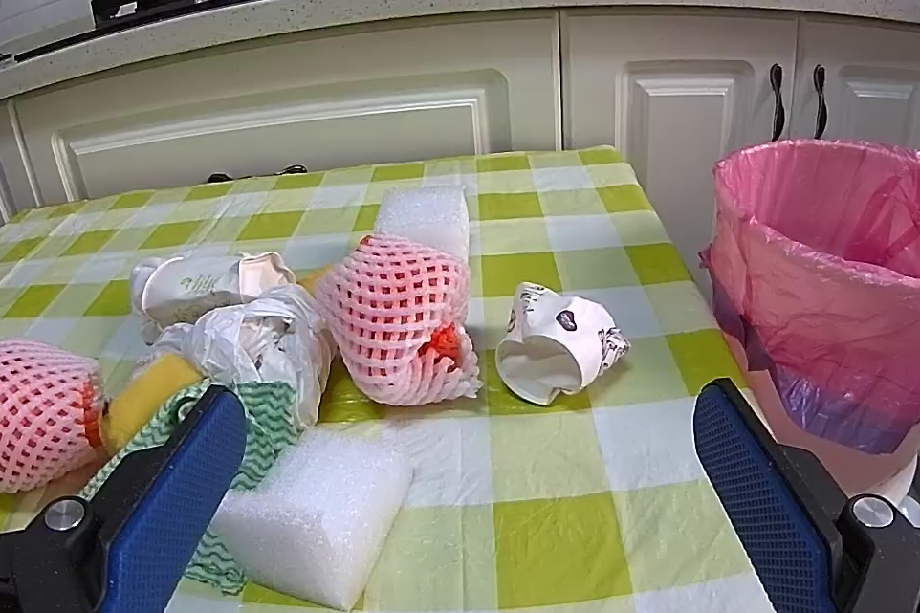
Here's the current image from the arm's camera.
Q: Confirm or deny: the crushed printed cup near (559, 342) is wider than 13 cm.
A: no
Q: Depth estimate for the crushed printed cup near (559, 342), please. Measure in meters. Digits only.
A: 0.285
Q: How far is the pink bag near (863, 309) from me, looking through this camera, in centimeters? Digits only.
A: 26.6
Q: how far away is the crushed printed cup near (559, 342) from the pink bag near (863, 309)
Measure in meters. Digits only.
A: 0.169
